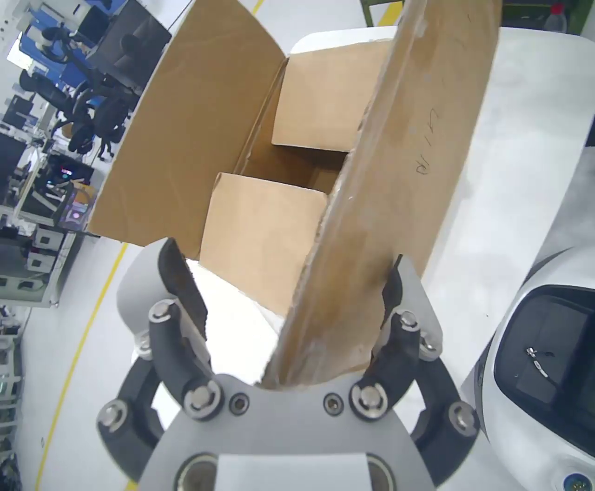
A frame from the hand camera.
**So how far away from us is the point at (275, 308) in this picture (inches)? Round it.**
8 inches

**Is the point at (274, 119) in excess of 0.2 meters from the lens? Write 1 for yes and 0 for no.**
1

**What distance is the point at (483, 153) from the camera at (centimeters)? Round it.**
29 centimeters

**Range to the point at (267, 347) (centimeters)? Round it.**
39 centimeters

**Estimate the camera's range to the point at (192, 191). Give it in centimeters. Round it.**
28 centimeters

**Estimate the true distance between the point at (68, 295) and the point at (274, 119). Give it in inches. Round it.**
140 inches

